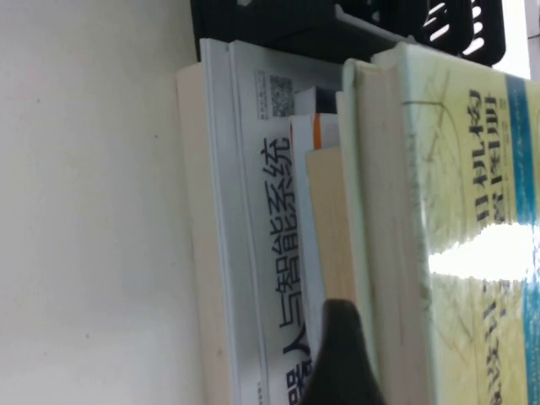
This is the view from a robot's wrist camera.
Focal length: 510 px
Distance of the spot at pixel [218, 256] from camera < 100 mm?
a) No
b) Yes
a)
Where along the depth axis is the spot at pixel [221, 245], counting from the camera?
a) 150 mm
b) 249 mm
b)
I need the actual distance from the spot at pixel [218, 256] to the spot at pixel [216, 66], not the on-screen one.
a) 94 mm
b) 206 mm
a)
From where this photo was taken, how far away is the spot at pixel [93, 97]?
a) 155 mm
b) 266 mm
b)
Check which of the spot at pixel [216, 66] and the spot at pixel [185, 123] is farther from the camera.
a) the spot at pixel [185, 123]
b) the spot at pixel [216, 66]
a)
I'd like to know the distance between the spot at pixel [185, 123] and the spot at pixel [221, 245].
a) 45 mm
b) 86 mm
b)
